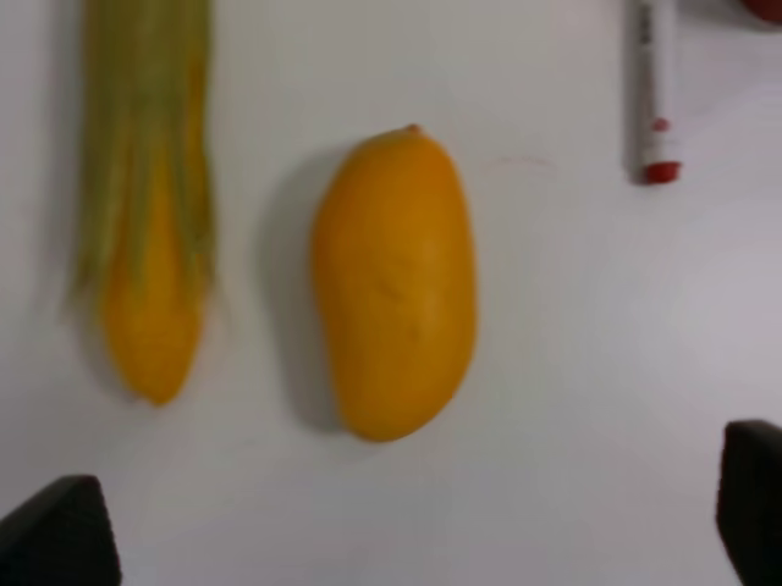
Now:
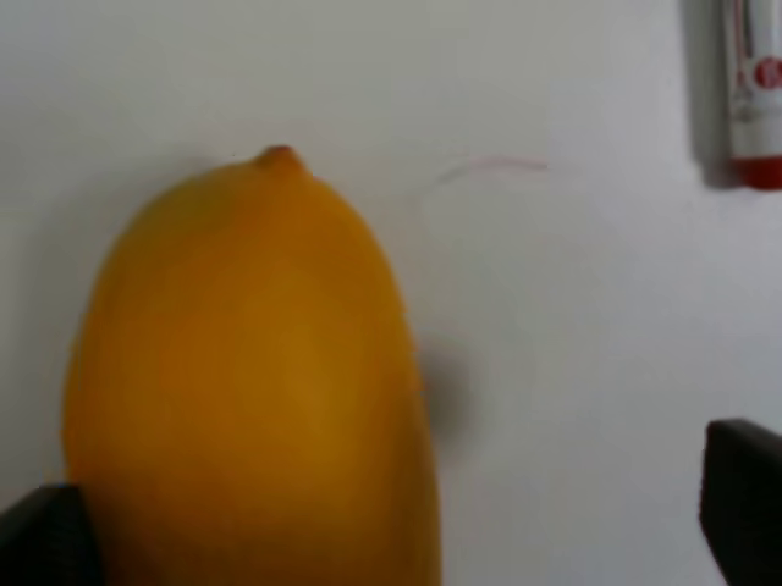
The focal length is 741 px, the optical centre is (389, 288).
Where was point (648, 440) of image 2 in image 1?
[588, 313]
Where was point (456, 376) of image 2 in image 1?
[496, 269]
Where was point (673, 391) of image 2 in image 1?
[601, 290]
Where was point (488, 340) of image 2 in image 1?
[512, 253]
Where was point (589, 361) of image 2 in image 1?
[560, 270]
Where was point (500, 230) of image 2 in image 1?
[521, 201]
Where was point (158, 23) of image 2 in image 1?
[381, 97]
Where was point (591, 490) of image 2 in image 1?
[560, 336]
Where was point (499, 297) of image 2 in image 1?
[519, 233]
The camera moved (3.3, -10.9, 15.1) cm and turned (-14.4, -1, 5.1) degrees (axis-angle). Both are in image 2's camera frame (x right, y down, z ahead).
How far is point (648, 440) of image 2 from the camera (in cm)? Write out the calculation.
In image 1: (588, 313)
Lens distortion: small
With the camera's turn undone = (588, 313) rotated by (14.4, 1, -5.1) degrees = (600, 105)
Shift in y = 105 - 440 = -335 px
Pixels from centre = 105 - 288 = -183 px
Depth = (focal length * move down - pixels from centre * move ahead) / shift = (741 * (-10.9) - (-183) * 15.1) / (-335) = (-8076.9 - (-2763.3)) / (-335) = -5313.6 / (-335) = 15.9 cm
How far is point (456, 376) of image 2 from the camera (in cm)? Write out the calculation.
In image 1: (496, 269)
Lens distortion: small
With the camera's turn undone = (496, 269) rotated by (14.4, 1, -5.1) degrees = (503, 67)
Shift in y = 67 - 376 = -309 px
Pixels from centre = 67 - 288 = -221 px
Depth = (focal length * move down - pixels from centre * move ahead) / shift = (741 * (-10.9) - (-221) * 15.1) / (-309) = (-8076.9 - (-3337.1)) / (-309) = -4739.8 / (-309) = 15.3 cm
